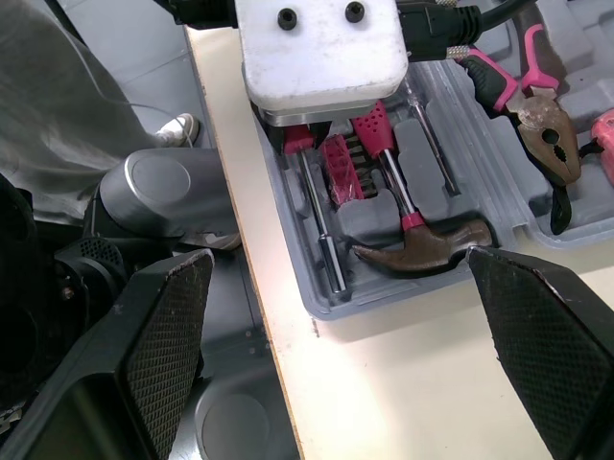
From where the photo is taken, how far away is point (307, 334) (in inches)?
8.75

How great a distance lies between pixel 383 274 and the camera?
0.21m

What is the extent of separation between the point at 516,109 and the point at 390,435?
0.20m

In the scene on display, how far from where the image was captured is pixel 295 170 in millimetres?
248

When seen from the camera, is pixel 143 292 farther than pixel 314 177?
No

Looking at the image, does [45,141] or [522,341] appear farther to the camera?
[45,141]

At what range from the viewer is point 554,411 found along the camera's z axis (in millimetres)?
69

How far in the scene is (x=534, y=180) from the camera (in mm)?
204

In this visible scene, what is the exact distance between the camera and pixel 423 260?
20.7 centimetres

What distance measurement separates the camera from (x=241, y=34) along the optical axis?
0.11 metres

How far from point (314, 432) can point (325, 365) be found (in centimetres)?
3.7

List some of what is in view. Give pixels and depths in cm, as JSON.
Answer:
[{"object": "hammer", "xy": [422, 245], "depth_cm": 20.9}, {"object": "pink-handled pliers", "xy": [538, 124], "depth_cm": 21.1}]

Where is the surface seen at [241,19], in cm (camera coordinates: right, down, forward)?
(-2.0, -6.0, 10.7)

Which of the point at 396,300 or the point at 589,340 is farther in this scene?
the point at 396,300

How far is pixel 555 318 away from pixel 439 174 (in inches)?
6.40

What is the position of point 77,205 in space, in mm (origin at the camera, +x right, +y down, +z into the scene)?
(-374, -37, 601)

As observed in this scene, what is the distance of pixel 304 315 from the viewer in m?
0.23

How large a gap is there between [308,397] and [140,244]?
7.90 inches
